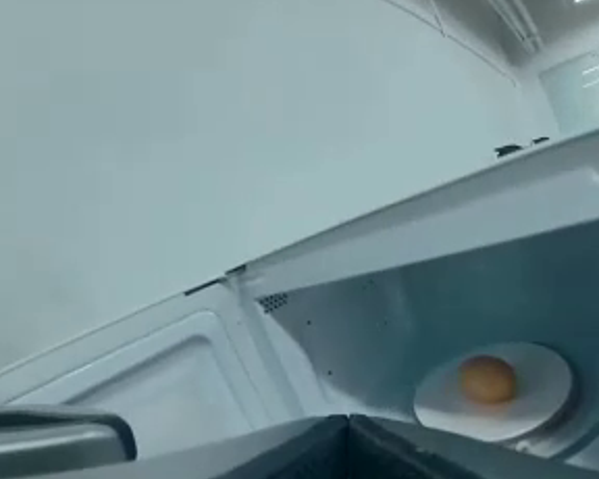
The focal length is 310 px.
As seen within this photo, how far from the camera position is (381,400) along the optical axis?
0.326 meters

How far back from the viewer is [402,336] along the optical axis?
41.2 centimetres

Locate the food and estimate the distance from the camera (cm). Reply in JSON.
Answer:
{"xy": [485, 380], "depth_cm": 23.1}

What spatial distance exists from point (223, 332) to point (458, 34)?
3.042 metres

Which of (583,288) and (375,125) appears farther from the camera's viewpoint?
(375,125)

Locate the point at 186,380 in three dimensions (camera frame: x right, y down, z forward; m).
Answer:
(-0.100, 0.118, 0.250)

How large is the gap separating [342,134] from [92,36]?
725 millimetres

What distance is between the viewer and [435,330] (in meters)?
0.416

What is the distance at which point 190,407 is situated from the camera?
0.808 ft

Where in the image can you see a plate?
[550, 388]

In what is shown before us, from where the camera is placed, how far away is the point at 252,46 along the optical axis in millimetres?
837

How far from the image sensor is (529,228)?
0.363ft

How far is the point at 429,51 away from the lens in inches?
66.20

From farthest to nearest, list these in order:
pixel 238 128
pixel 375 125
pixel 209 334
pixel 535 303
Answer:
pixel 375 125
pixel 238 128
pixel 535 303
pixel 209 334

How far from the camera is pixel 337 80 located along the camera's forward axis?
1.038 meters

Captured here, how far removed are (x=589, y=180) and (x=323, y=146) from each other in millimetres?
861

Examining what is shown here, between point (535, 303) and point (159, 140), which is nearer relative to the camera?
point (535, 303)

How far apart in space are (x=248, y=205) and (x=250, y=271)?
46.0 cm

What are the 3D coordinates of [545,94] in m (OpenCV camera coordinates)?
(3.983, -2.520, 4.008)
